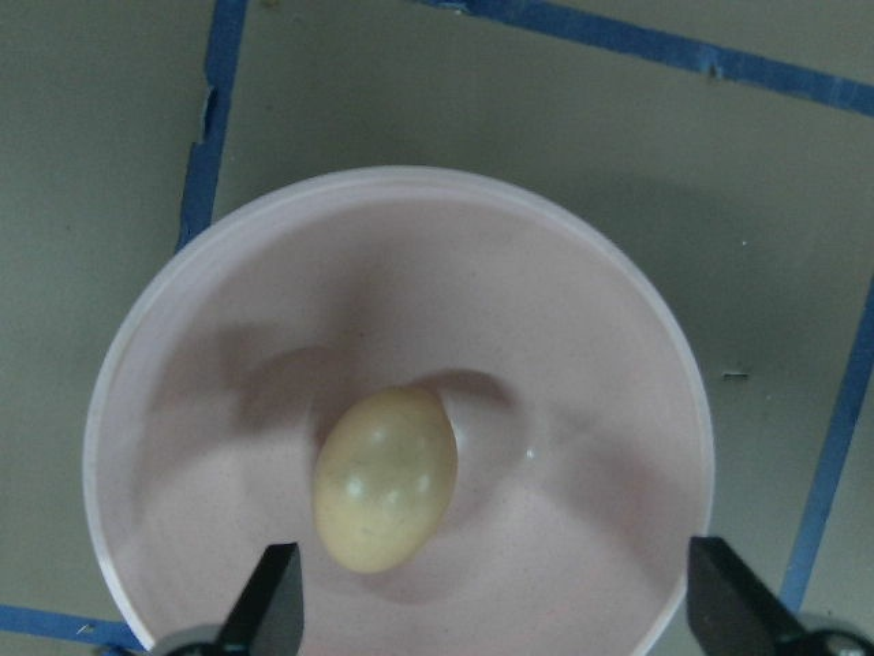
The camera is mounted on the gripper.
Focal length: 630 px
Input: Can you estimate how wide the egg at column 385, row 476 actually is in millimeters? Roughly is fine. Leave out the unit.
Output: 42
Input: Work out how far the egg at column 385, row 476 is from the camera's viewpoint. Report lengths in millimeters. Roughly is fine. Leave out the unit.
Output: 182
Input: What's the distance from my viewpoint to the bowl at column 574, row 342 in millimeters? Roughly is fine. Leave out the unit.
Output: 195
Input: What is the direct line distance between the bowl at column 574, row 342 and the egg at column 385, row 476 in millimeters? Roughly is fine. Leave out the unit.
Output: 70
